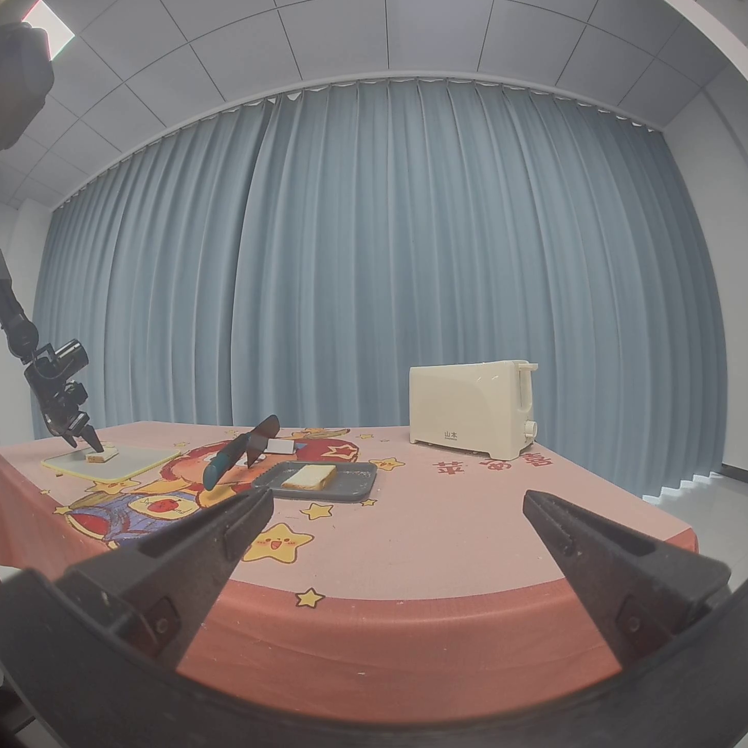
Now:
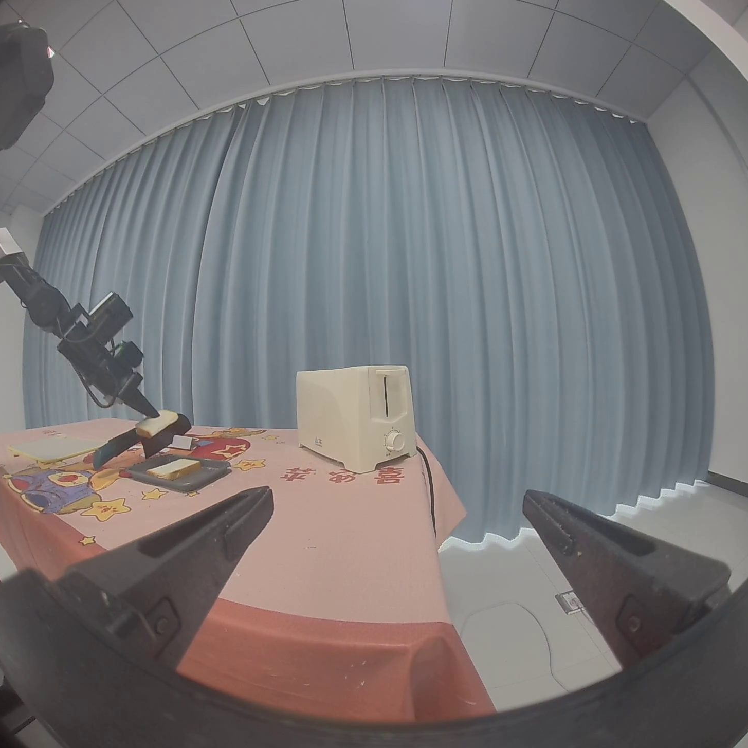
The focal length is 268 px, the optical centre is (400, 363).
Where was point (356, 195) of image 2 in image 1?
[401, 194]
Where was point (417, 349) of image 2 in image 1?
[465, 348]
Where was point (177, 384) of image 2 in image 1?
[212, 384]
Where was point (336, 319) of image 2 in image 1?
[388, 317]
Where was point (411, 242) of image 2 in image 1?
[458, 243]
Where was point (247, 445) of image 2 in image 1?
[352, 445]
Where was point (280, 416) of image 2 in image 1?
[327, 415]
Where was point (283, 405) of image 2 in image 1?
[330, 403]
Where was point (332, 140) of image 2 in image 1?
[371, 139]
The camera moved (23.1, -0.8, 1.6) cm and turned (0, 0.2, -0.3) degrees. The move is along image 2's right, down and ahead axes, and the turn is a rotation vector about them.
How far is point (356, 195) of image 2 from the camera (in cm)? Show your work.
Match in image 1: (401, 194)
Lens distortion: too large to triangulate
Estimated depth ~ 124.2 cm
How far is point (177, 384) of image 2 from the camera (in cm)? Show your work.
Match in image 1: (212, 384)
Lens distortion: too large to triangulate
Estimated depth ~ 120.2 cm
